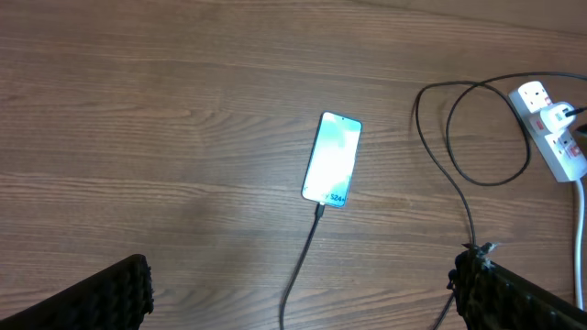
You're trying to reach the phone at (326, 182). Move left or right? right
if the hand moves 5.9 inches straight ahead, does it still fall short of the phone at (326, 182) yes
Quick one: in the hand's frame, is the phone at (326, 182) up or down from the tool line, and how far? down 7.0 inches
